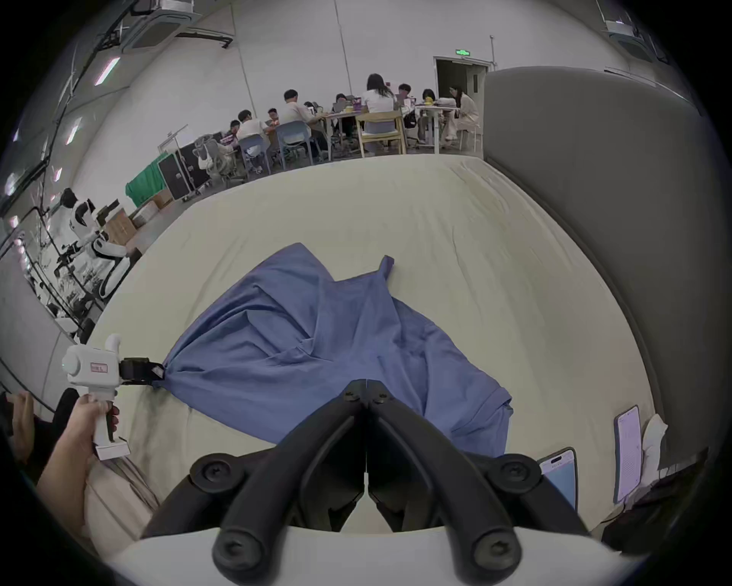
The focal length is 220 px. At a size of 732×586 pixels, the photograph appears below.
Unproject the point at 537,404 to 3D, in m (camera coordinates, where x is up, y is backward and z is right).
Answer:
(-0.157, -0.218, 0.243)

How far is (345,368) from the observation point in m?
0.30

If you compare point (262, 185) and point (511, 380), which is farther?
point (262, 185)

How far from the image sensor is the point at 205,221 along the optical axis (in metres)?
0.84

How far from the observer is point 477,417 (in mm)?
221

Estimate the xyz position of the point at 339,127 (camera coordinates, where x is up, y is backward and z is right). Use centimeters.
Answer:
(292.6, -308.6, -46.4)

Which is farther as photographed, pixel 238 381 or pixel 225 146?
pixel 225 146

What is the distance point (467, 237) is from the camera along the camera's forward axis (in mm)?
469

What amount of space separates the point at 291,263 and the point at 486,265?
1.402 feet

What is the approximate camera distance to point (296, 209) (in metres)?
0.68

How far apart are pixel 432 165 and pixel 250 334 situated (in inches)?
38.44

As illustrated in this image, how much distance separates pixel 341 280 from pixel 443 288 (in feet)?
0.64

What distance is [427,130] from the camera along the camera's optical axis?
9.764ft

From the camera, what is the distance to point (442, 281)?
1.279 ft

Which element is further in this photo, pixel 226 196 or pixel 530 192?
pixel 226 196

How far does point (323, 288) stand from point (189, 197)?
5.93 m

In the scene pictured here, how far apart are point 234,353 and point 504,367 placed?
44.6 centimetres

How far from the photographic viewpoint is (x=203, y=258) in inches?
22.91

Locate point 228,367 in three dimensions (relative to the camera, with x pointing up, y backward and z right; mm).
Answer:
(-129, -315, -237)

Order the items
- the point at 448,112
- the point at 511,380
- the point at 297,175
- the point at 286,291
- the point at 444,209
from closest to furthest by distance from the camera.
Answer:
the point at 511,380
the point at 286,291
the point at 444,209
the point at 297,175
the point at 448,112

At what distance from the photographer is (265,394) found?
284 millimetres

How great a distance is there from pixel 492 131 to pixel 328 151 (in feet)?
9.45

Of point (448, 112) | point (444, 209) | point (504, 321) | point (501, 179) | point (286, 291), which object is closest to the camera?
point (504, 321)
